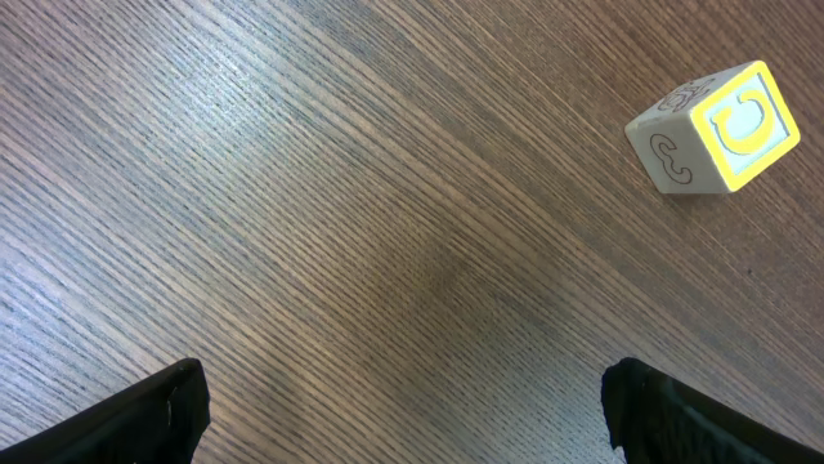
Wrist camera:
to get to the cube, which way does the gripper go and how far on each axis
right 92 mm, then up 45 mm, then forward 55 mm

